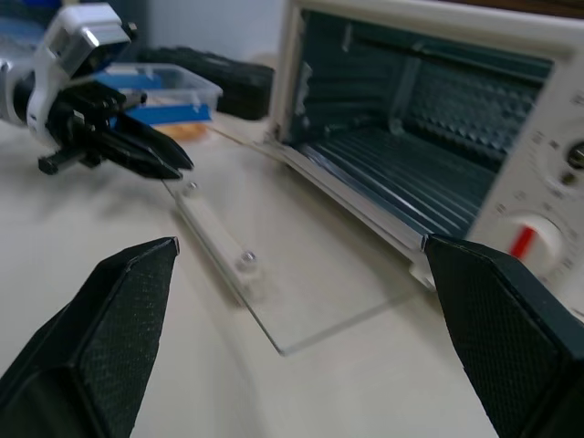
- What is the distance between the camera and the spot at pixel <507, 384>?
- 6.6 cm from the camera.
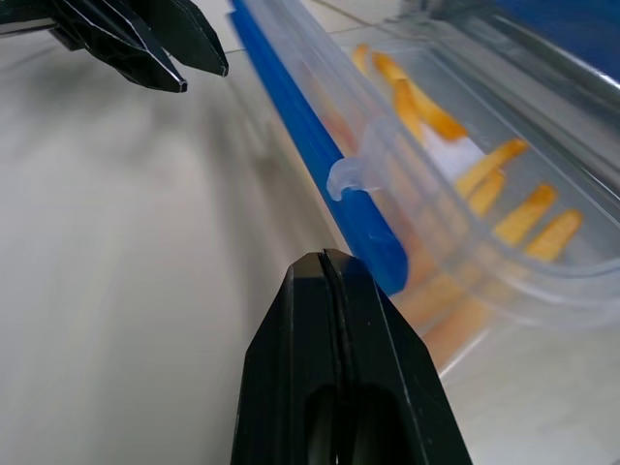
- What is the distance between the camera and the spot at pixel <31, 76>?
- 26.3 cm from the camera.
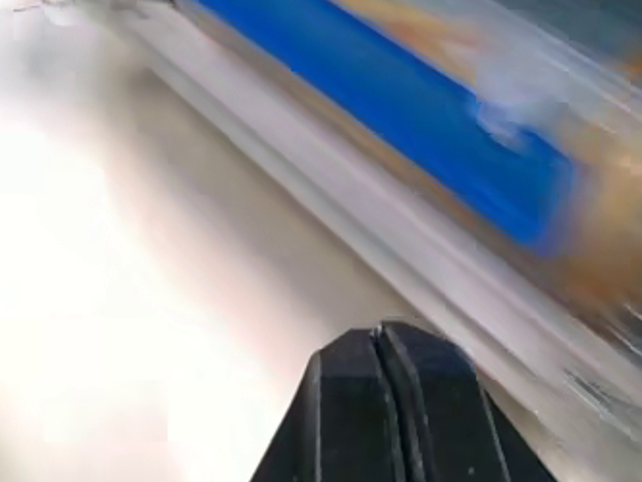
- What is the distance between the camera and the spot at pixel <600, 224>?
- 15.8 cm from the camera.
